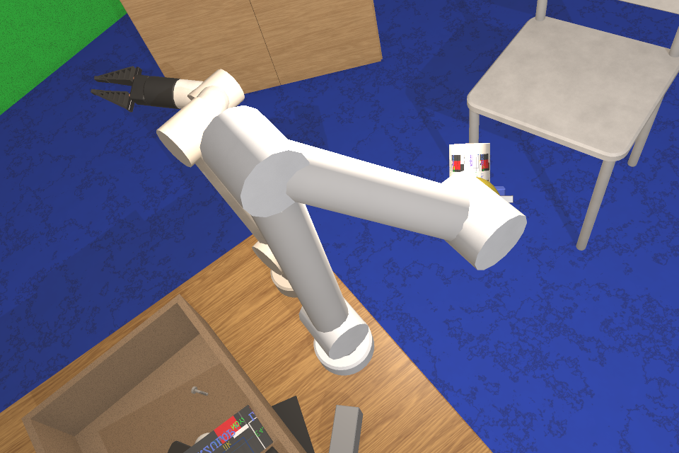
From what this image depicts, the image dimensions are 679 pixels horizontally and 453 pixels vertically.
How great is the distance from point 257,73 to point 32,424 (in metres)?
1.77

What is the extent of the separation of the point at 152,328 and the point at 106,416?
190 millimetres

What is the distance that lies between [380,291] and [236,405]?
35.39 inches

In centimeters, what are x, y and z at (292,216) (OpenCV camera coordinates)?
(-4.9, -1.0, 57.6)

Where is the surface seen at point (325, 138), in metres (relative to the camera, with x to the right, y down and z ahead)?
(-0.058, -0.350, 2.175)

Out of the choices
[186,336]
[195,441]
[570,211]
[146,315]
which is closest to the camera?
[195,441]

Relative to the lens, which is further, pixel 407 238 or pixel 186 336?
pixel 407 238

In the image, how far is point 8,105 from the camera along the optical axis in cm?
268.7

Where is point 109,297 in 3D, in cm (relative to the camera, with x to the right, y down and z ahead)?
(-81.9, 25.4, 195.2)

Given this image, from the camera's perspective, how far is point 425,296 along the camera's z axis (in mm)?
1721

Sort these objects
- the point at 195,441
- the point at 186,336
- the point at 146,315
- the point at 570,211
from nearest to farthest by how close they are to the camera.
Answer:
the point at 195,441
the point at 186,336
the point at 146,315
the point at 570,211

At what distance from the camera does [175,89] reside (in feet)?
3.22

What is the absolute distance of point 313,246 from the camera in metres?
0.64

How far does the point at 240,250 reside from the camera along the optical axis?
3.593 feet

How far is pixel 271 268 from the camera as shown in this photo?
949 mm

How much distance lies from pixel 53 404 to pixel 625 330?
143.2 cm

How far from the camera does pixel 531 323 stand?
160.8 centimetres

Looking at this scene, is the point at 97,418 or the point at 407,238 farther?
the point at 407,238

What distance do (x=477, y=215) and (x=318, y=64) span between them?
6.249ft

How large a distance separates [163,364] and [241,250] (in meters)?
0.26

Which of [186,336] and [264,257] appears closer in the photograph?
[264,257]

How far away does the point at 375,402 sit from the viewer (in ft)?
2.88

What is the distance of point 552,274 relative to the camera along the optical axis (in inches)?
66.12
